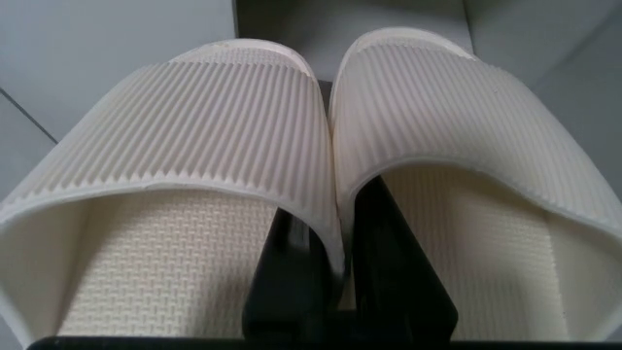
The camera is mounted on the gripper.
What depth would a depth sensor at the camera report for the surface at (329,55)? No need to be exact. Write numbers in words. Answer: Thirty-nine centimetres.
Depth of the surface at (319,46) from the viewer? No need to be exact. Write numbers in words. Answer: Thirty-eight centimetres.
